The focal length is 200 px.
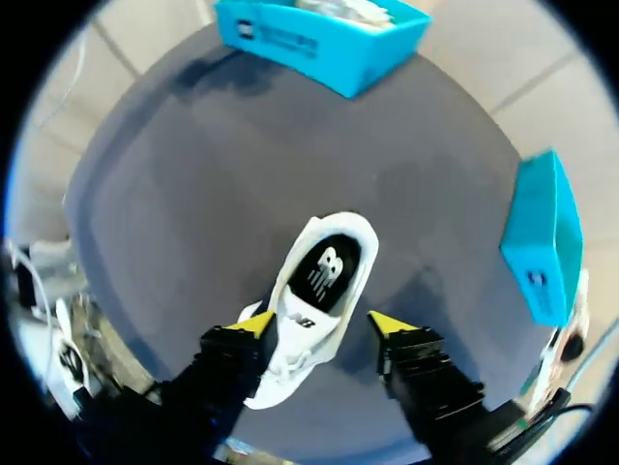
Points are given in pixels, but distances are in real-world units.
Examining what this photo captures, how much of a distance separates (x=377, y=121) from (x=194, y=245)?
34.6 centimetres

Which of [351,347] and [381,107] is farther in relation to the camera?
[381,107]

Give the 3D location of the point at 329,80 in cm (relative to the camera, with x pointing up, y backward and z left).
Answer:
(26.6, -26.9, -1.1)

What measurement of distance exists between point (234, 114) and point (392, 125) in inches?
10.43

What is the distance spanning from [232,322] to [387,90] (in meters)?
0.474

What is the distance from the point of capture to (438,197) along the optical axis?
0.962 ft

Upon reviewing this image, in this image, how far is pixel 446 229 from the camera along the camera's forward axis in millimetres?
291

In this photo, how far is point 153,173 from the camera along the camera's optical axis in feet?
0.815

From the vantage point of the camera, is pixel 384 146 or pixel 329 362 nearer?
pixel 329 362

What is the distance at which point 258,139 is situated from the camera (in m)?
0.270

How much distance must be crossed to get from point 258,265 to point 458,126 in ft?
1.539

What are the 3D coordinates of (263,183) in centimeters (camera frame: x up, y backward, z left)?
(7.6, -26.7, 8.2)

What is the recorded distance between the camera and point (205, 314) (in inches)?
9.71

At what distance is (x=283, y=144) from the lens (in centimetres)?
27.3

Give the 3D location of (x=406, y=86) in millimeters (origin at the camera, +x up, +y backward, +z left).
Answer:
(311, -306, -173)

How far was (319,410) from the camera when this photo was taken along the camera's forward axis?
0.829 ft

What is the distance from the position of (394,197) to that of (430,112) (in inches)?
8.64

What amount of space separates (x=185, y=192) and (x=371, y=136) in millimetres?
304

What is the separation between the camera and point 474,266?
29.4 centimetres

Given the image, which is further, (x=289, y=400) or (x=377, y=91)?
(x=377, y=91)

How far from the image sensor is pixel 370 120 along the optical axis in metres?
0.290
